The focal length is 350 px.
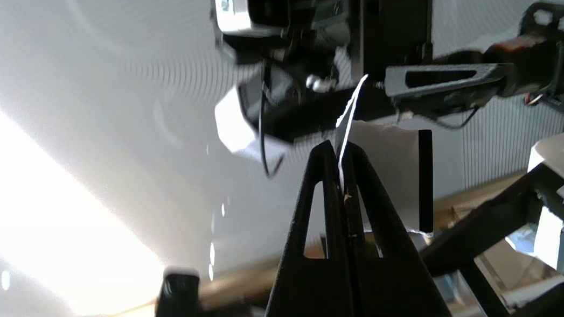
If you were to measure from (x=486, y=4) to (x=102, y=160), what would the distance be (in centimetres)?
100.2

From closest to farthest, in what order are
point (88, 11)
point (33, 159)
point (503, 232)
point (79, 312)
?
point (503, 232) → point (88, 11) → point (33, 159) → point (79, 312)

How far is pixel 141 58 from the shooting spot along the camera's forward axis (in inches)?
30.97

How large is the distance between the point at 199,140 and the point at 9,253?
2.163 ft

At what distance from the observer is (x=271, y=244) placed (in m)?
1.116

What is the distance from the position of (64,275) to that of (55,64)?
2.198 ft

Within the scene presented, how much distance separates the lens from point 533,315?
0.634ft

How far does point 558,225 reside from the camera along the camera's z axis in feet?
0.693

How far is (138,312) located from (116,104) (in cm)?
76.2

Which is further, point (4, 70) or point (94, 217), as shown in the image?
point (94, 217)

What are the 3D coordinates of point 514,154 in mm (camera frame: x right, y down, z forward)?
(697, -11, 999)

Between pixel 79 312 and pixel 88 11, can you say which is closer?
pixel 88 11

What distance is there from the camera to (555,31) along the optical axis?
45.3 cm

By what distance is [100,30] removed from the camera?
2.454 feet

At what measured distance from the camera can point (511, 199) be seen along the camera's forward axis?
0.240 meters

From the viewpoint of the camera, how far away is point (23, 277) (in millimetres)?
1091

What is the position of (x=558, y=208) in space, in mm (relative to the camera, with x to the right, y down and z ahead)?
(179, 32, 212)

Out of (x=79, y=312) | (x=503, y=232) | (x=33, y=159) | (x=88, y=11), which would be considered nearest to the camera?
(x=503, y=232)

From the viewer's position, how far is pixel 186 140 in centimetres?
90.4

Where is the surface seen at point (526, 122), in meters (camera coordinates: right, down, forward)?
(0.695, -0.103, 0.946)

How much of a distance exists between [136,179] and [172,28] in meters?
0.414

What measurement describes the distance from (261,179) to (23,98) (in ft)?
1.886

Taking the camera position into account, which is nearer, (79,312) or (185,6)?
(185,6)
